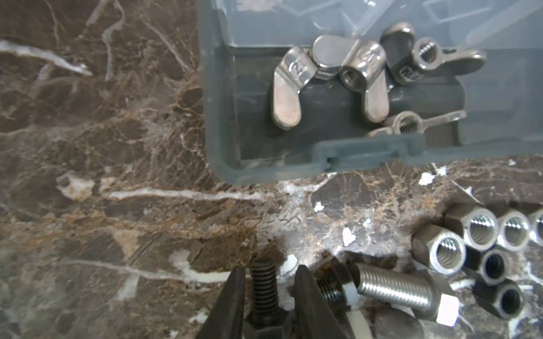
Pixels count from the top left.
What lateral offset separates the grey organizer box near <249, 31> from the gripper's fingertips? (Unit: millimetres) No need to be exact.
Left 8mm
Does the TCP fall short of the grey organizer box near <249, 31> after 32mm along its heading? Return a boolean.
True
image from the wrist: is it up or down to get on the grey organizer box near <249, 31>
Up
